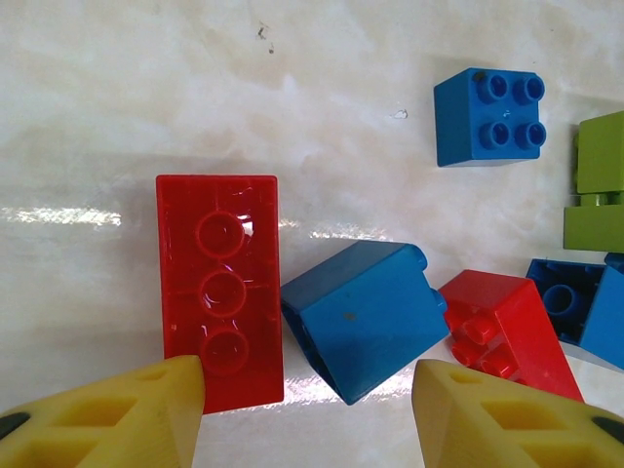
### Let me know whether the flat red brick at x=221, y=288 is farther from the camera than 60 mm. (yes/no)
yes

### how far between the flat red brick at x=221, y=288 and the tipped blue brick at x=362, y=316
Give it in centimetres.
approx 3.9 cm

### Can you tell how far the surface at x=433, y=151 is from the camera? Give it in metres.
I'd estimate 0.149 m.

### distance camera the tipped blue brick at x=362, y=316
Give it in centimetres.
10.7 cm or so.

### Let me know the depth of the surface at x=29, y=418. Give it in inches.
I'd say 2.5 in.

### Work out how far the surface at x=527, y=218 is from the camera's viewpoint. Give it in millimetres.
Around 165 mm.

